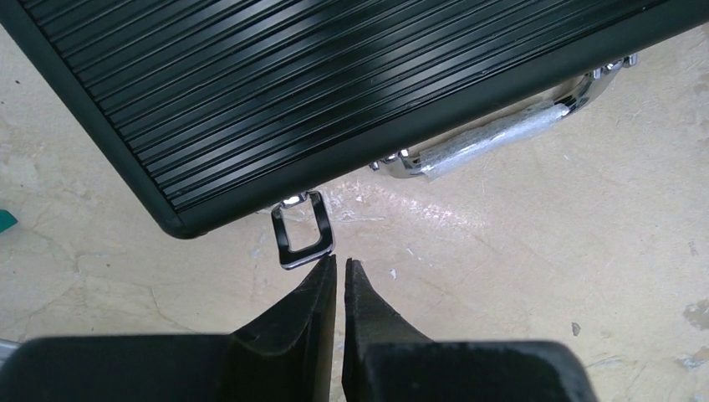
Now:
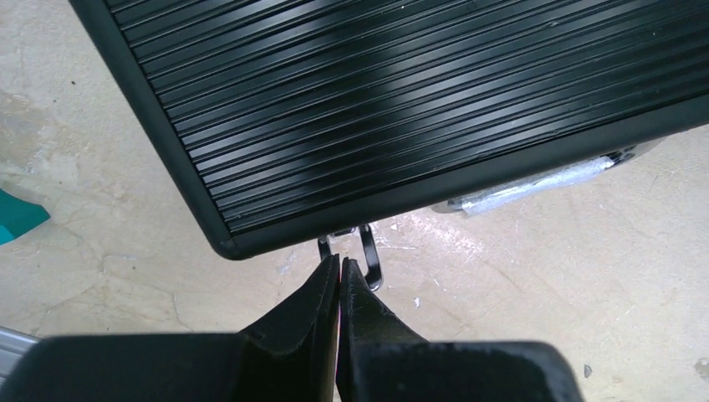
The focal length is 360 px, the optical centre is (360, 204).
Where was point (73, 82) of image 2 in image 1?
[18, 81]
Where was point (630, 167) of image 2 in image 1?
[590, 114]
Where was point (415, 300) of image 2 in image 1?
[392, 271]
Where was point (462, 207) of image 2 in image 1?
[422, 170]
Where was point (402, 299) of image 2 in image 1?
[378, 272]
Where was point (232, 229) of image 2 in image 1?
[175, 205]
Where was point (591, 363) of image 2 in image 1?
[578, 320]
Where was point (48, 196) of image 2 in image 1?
[12, 200]
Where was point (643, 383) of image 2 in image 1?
[633, 335]
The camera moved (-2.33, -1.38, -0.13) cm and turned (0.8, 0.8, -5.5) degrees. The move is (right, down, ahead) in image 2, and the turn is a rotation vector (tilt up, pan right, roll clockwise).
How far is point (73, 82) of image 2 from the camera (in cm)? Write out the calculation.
Match in image 1: (18, 81)
Lens distortion: small
With the camera's turn undone = (18, 81) rotated by (-0.8, -0.8, 5.5) degrees = (23, 52)
Shift in x = 23 - 73 = -50 px
Pixels from centre = 23 - 360 = -337 px
Depth = (focal length * move right - pixels from centre * move ahead) / shift = (360 * (-2.33) - (-337) * (-0.13)) / (-50) = (-838.8 - 43.81) / (-50) = -882.61 / (-50) = 17.7 cm
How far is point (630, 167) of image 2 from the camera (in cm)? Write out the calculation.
Match in image 1: (590, 114)
Lens distortion: small
With the camera's turn undone = (590, 114) rotated by (-0.8, -0.8, 5.5) degrees = (590, 142)
Shift in x = 590 - 630 = -40 px
Pixels from centre = 590 - 360 = 230 px
Depth = (focal length * move right - pixels from centre * move ahead) / shift = (360 * (-2.33) - 230 * (-0.13)) / (-40) = (-838.8 - (-29.9)) / (-40) = -808.9 / (-40) = 20.2 cm
